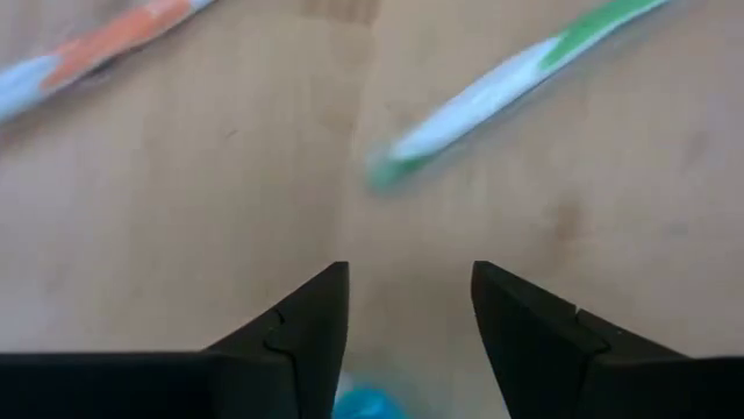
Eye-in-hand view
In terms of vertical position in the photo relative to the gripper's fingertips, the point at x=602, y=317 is further down.
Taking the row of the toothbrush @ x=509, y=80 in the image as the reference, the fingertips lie below it.
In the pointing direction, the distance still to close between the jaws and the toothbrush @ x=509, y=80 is 2.7 cm.
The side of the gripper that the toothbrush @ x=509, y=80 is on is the right.
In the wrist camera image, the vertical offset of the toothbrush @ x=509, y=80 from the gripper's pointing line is 5.3 cm up.
